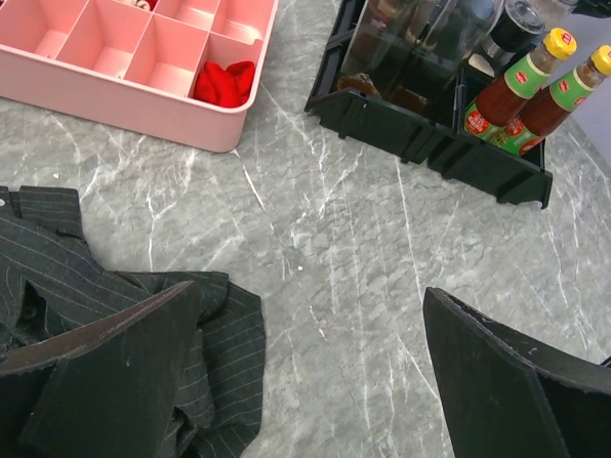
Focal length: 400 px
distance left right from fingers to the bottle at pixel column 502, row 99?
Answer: 20.4 cm right
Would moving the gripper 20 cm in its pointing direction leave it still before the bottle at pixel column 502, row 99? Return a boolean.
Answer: true
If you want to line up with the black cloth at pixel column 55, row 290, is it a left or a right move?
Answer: left
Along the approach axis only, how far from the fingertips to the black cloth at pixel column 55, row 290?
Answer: 6.2 cm
